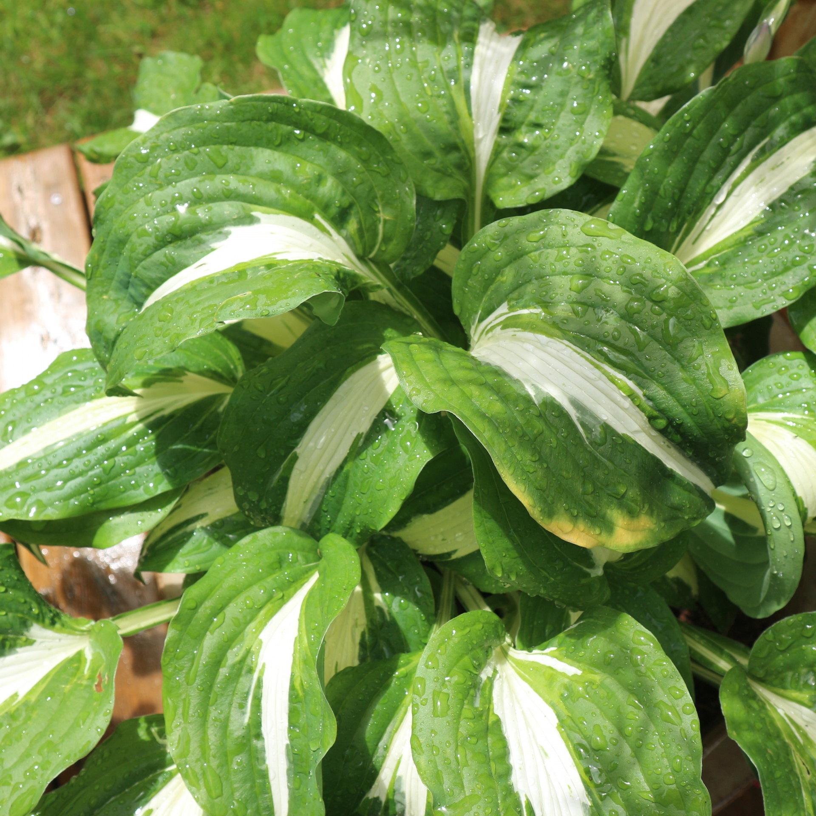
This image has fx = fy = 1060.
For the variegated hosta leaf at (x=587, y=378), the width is 10.4 cm.
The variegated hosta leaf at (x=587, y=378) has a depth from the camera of 41.5 cm.
